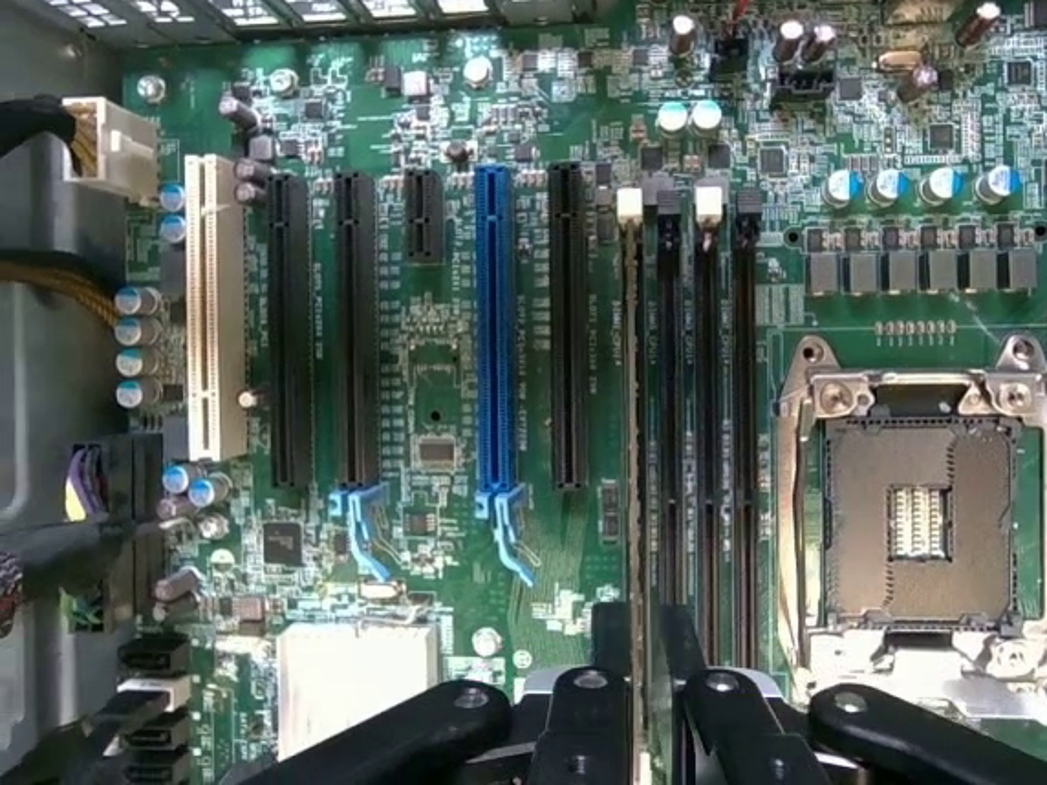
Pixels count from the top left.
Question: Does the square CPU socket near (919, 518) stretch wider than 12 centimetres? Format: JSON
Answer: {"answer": false}

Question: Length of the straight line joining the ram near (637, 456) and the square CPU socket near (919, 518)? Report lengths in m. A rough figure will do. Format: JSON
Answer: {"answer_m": 0.08}

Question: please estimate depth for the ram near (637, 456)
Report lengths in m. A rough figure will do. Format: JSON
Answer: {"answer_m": 0.20}

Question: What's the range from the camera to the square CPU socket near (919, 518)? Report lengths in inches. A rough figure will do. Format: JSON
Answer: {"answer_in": 8}

